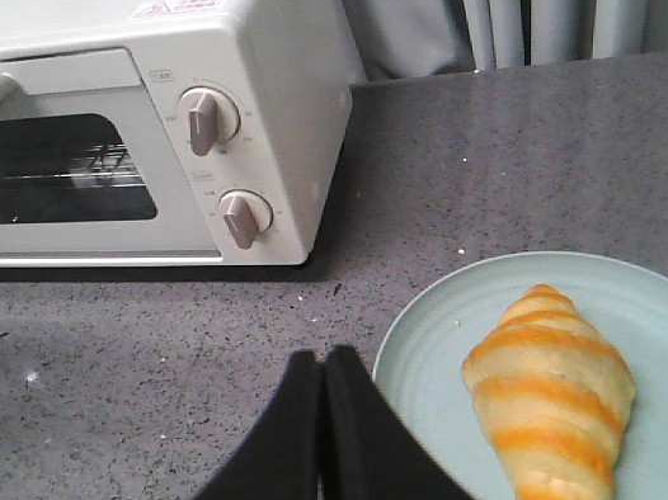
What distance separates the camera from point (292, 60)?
0.405m

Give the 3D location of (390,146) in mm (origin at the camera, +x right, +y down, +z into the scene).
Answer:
(52, -95, 566)

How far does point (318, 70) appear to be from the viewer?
45.8cm

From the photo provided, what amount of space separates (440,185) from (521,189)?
0.210ft

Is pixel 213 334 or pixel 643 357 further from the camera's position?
pixel 213 334

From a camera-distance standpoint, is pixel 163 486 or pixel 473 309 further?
pixel 473 309

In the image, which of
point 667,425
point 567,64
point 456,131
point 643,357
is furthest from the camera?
point 567,64

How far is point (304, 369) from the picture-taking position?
103 mm

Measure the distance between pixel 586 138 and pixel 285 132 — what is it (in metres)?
0.272

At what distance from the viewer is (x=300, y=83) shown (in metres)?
0.418

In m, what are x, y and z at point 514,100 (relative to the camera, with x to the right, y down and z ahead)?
(0.169, -0.139, 0.578)

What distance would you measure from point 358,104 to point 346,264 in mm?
229

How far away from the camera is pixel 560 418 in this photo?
0.301m

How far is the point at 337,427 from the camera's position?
8.7 centimetres

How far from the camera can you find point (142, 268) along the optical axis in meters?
0.505

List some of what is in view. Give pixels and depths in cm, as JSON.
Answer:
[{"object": "golden striped bread", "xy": [551, 413], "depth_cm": 30.3}, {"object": "pale green plate", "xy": [440, 366], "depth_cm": 38.0}]

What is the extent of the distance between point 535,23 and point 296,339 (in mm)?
404

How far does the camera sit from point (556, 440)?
0.296 m
